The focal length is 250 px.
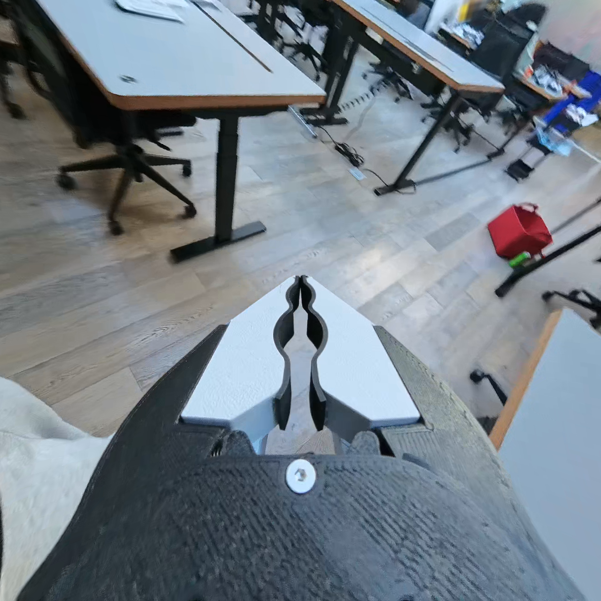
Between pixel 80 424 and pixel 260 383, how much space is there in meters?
1.18

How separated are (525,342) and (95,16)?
8.713 feet

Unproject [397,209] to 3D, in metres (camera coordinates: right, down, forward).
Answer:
(0.821, -0.773, 2.143)

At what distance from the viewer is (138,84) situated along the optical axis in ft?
2.17

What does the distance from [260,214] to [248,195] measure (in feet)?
0.59

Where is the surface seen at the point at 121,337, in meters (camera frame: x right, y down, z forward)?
(-0.744, 0.153, 1.051)

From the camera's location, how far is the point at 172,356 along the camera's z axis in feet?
3.50

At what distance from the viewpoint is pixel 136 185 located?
1482 millimetres

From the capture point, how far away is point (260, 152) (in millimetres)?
2003

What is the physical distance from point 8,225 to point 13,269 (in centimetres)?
26.1

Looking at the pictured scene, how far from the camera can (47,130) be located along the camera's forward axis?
4.925 ft

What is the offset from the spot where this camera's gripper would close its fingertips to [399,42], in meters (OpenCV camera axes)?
(0.620, -1.605, 1.430)

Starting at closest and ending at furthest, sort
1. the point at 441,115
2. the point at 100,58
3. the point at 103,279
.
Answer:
the point at 100,58
the point at 103,279
the point at 441,115

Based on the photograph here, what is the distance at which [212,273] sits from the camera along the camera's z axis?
4.356 feet

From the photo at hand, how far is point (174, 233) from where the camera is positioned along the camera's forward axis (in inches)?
54.61

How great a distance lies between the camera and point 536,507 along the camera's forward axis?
384 millimetres

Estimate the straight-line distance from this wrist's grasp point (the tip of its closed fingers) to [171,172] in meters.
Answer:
1.86

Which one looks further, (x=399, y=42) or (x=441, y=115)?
(x=441, y=115)

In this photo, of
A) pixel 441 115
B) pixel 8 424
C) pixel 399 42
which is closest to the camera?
pixel 8 424

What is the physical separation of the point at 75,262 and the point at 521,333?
8.828 ft

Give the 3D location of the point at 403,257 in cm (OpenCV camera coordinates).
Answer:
(75.6, -31.8, 184.8)

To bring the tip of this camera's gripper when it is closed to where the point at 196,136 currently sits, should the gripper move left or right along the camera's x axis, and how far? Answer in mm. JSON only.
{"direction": "left", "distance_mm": 772}

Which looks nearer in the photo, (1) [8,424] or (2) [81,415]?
(1) [8,424]

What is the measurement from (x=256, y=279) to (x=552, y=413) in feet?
3.95

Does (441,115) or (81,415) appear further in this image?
(441,115)

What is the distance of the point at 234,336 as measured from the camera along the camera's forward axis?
0.293 ft

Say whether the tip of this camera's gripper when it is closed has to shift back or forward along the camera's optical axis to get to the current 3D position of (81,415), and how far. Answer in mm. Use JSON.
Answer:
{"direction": "forward", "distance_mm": 736}
